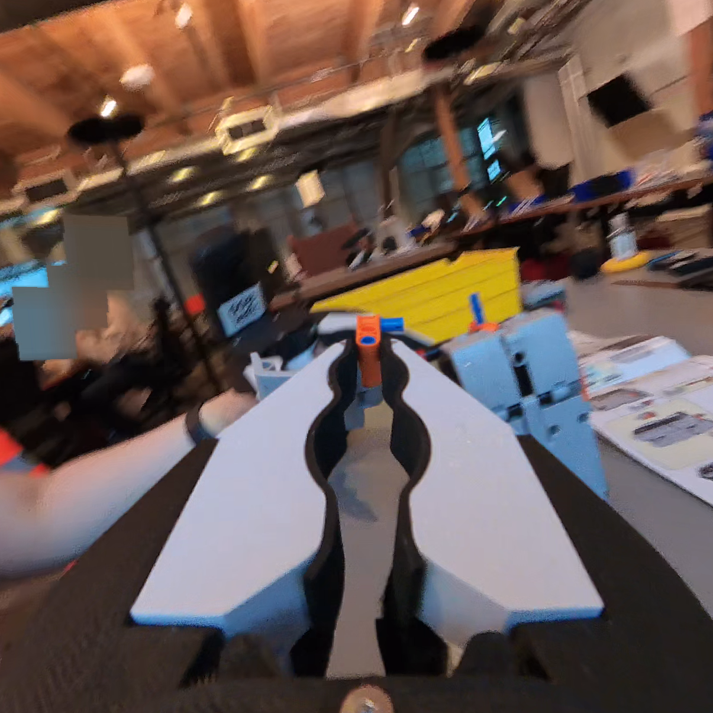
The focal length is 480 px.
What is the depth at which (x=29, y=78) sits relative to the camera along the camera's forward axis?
4.99 m

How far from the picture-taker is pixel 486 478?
3.28 inches

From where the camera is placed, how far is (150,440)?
1.375 feet

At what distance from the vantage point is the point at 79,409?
11.378ft

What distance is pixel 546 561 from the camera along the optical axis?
67 millimetres

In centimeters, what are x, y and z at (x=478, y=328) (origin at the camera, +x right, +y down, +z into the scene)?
(6.3, -1.2, 24.0)

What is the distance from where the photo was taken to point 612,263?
0.79 m

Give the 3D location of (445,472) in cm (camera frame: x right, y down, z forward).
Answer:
(1.7, 2.2, 8.5)

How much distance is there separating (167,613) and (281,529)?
0.063 ft

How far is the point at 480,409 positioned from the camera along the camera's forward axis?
0.10 m

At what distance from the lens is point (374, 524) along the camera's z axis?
0.30 meters

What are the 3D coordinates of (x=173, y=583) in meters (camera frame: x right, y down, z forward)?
(-0.026, 0.033, 0.067)

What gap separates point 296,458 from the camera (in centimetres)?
8.9
